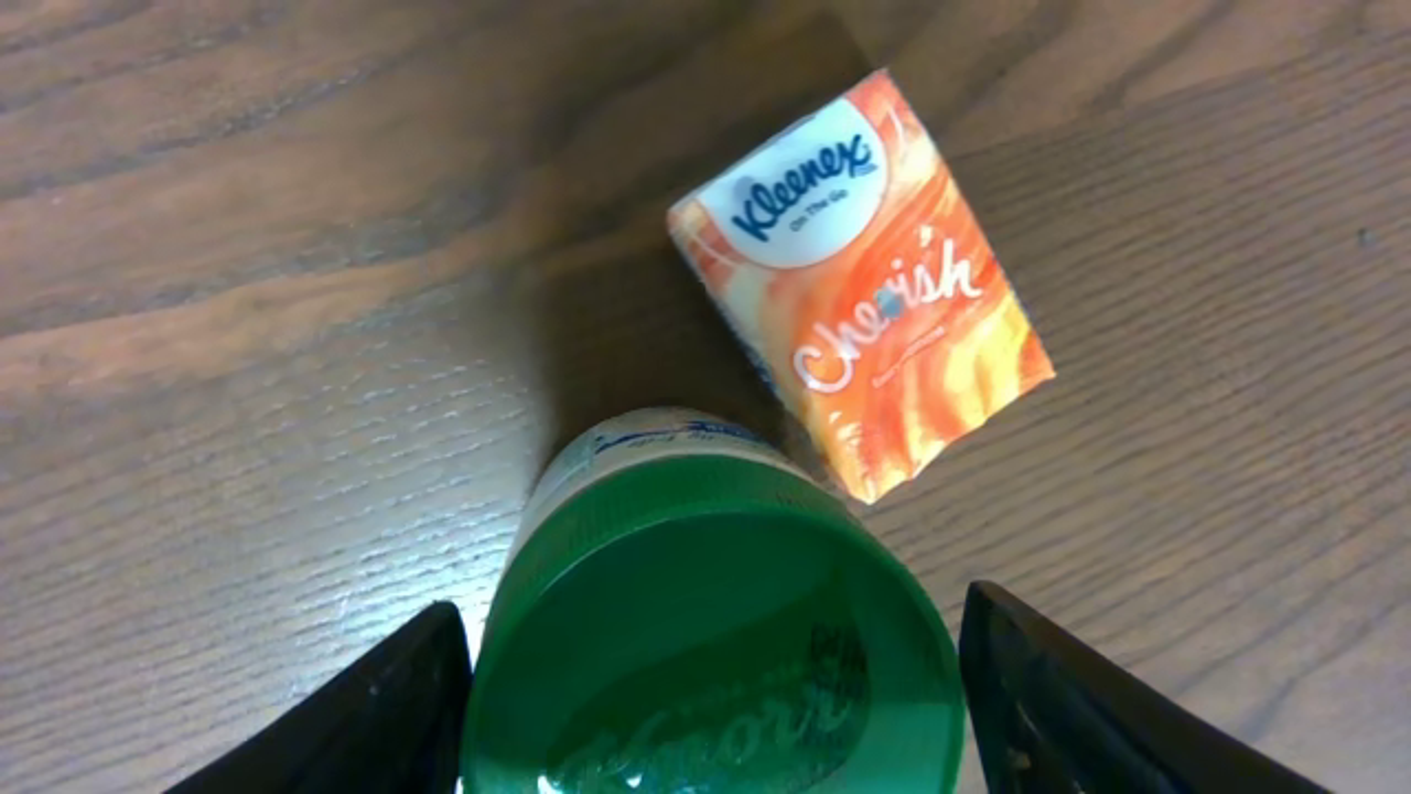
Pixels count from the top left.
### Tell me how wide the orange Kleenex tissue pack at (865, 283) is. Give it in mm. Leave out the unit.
53

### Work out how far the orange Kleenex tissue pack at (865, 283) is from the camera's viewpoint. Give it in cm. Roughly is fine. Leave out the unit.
14

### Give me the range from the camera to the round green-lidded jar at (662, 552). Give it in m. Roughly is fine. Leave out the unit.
0.09

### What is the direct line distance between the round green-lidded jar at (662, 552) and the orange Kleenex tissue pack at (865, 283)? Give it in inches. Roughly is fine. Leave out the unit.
3

